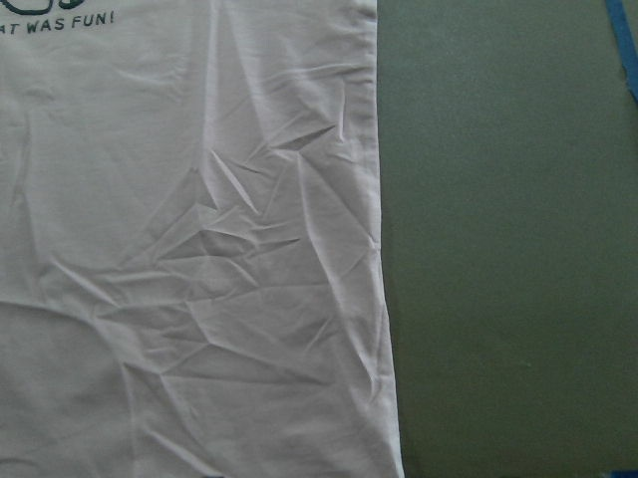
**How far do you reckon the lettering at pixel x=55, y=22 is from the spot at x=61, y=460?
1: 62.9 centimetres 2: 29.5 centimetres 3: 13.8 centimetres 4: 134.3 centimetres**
2

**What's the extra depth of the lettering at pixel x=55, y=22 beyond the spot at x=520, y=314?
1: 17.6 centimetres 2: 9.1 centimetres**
2

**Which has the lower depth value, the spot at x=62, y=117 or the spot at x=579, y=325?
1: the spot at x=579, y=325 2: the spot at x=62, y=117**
1

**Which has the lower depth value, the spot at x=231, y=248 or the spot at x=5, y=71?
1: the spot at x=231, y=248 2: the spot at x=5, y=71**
1

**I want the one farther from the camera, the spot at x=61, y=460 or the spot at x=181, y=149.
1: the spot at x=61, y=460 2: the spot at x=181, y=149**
2

